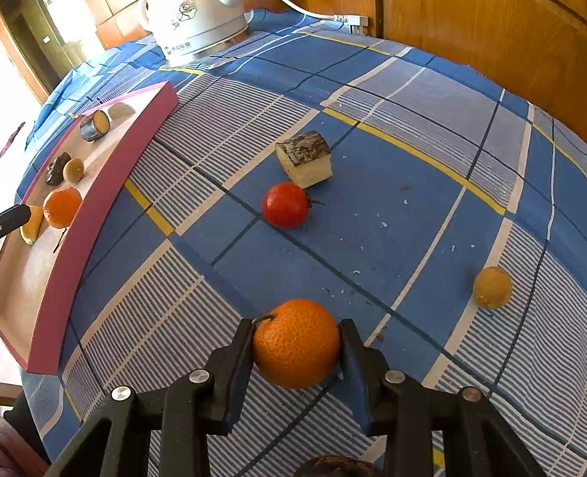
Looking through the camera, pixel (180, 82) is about 28 cm away.
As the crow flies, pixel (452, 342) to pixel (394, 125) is 16 cm.
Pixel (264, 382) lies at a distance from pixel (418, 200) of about 14 cm.
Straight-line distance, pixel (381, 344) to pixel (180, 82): 35 cm.
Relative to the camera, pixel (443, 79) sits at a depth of 22 cm.
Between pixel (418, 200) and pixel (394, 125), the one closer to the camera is pixel (418, 200).
